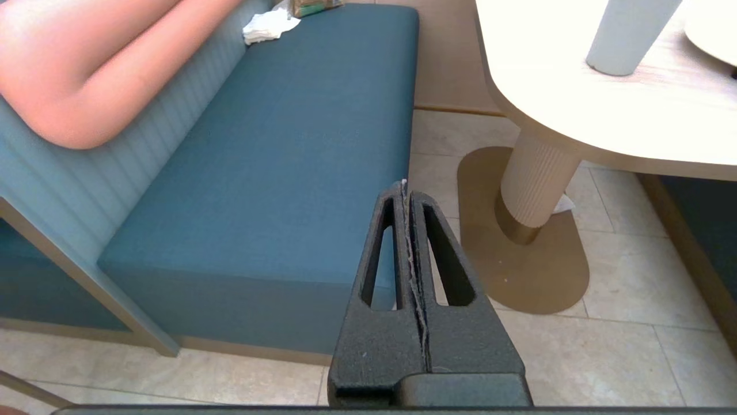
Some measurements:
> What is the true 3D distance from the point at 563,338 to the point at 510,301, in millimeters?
161 mm
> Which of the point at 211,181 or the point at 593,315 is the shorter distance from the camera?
The point at 211,181
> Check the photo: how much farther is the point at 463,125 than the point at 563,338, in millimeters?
622 mm
